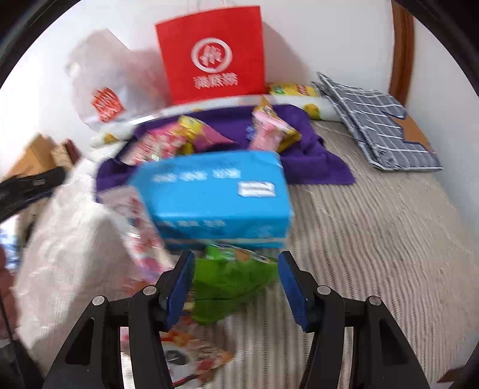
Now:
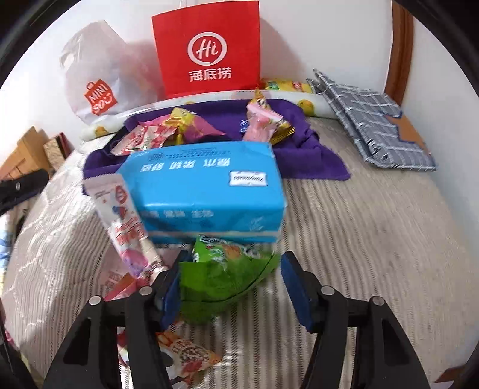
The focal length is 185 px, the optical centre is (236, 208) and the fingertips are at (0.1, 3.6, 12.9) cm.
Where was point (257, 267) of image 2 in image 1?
[265, 270]
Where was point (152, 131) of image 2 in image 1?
[162, 140]
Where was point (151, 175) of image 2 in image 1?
[164, 186]
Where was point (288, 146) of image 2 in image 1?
[294, 153]
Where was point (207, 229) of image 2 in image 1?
[218, 236]
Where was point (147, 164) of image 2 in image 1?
[159, 175]
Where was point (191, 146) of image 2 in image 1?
[201, 156]
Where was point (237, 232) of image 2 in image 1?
[247, 239]
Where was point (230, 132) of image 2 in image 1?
[237, 139]
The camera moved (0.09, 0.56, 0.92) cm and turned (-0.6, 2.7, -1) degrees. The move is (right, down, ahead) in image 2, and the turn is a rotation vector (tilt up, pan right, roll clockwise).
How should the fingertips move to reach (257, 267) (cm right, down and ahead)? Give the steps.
Same point in image 1: (265, 270)
Lens distortion: small
Without the rotation = (265, 270) rotated by (0.6, -2.7, 1) degrees = (255, 268)
Shift in x = 255 - 257 = -2 px, too small to triangulate
Depth by eye ≈ 12.3 cm
Right of the camera ≈ 1.5 cm
Down from the camera ≈ 4.1 cm
From the fingertips = (right, down, depth) - fingertips = (1.5, 4.1, 12.3) - (0.1, 3.6, 12.9) = (1.4, 0.5, -0.6) cm
Between the fingers? yes
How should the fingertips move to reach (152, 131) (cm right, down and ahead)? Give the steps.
Same point in image 1: (162, 140)
Lens distortion: too large to triangulate
Depth by eye ≈ 20.4 cm
Right of the camera ≈ -10.7 cm
Down from the camera ≈ -9.8 cm
From the fingertips = (right, down, depth) - fingertips = (-10.7, -9.8, 20.4) - (0.1, 3.6, 12.9) = (-10.8, -13.4, 7.5) cm
Between the fingers? no
